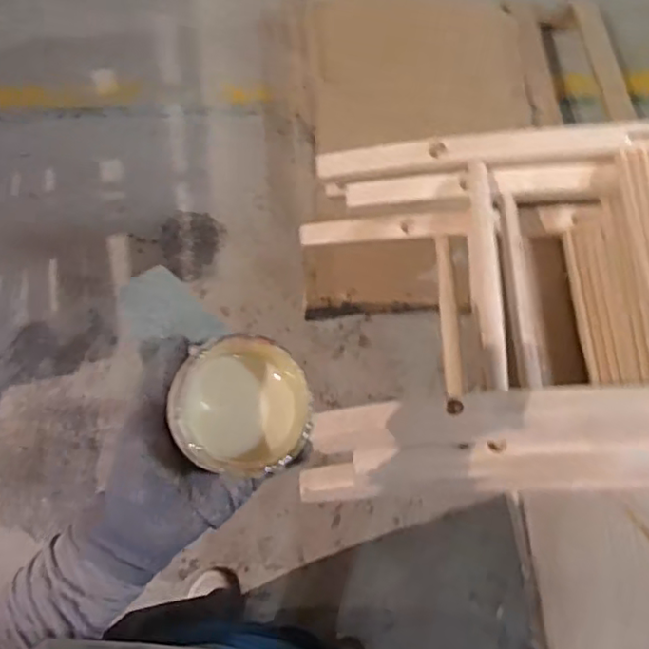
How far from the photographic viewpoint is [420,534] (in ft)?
4.707

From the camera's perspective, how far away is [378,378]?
159.6 cm

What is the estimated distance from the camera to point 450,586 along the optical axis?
1.415 m

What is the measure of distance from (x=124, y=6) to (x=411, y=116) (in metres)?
1.056

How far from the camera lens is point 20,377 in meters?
1.523

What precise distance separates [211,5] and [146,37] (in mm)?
233

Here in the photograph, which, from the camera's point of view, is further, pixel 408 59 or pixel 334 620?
pixel 408 59

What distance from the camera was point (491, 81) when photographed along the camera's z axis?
1.796 m

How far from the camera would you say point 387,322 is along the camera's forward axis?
63.95 inches

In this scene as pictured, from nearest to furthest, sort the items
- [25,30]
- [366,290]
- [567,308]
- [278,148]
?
[567,308] → [366,290] → [278,148] → [25,30]

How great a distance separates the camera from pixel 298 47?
1.832m

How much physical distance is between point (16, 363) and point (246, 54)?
1118 millimetres

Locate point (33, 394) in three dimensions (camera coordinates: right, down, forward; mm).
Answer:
(-719, 174, 1504)

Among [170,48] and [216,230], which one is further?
[170,48]

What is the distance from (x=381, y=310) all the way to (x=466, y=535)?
0.577m

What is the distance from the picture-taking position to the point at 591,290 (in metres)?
0.825

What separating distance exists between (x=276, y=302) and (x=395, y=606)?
2.682 ft

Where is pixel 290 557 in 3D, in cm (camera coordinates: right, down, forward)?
(-7.9, 53.6, 140.5)

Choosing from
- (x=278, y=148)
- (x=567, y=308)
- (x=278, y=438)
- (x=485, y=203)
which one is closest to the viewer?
(x=278, y=438)

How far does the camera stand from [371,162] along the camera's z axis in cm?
79.9

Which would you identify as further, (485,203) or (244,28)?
(244,28)

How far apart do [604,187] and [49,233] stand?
55.00 inches

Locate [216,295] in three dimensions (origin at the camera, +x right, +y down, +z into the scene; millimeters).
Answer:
(-286, -74, 1627)
